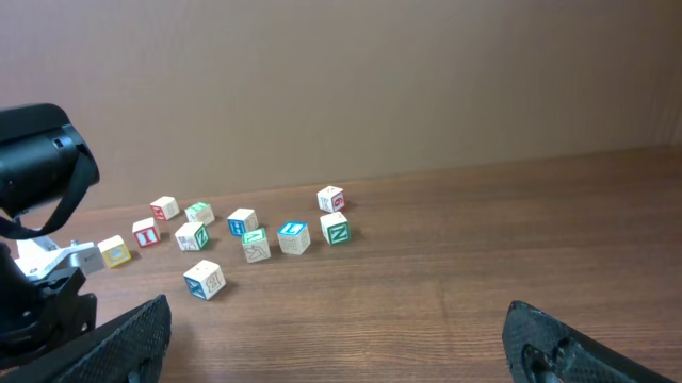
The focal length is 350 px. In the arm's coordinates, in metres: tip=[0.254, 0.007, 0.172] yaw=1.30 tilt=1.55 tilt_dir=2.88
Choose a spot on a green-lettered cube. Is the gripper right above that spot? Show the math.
Green-lettered cube: pixel (335, 222)
Going straight down, the gripper lands: below the picture
Offset right in the picture ≈ -0.028 m
Offset up in the picture ≈ 0.318 m
Picture right, in the arm's axes = (cos(yaw), sin(yaw)) = (cos(1.30), sin(1.30)) = (0.267, 0.964)
Picture up, in the arm's axes = (-sin(yaw), cos(yaw)) = (-0.964, 0.267)
Move = offset right * picture right + offset up * picture up = -0.028 * (0.267, 0.964) + 0.318 * (-0.964, 0.267) = (-0.314, 0.058) m
Target = tip + move = (0.254, 0.007) + (-0.314, 0.058) = (-0.060, 0.065) m
Length of the move = sqrt((-0.314)^2 + 0.058^2) = 0.319 m
Lined up (within 0.02 m)? 0.319 >= 0.02, so no
